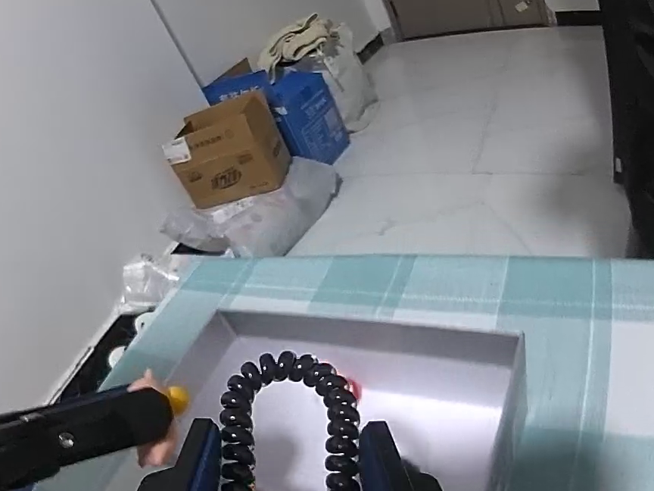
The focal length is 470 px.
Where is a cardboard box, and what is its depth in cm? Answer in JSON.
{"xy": [227, 151], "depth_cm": 111.5}
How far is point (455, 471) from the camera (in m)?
0.213
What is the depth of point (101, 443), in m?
0.134
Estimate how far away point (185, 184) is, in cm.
120.4
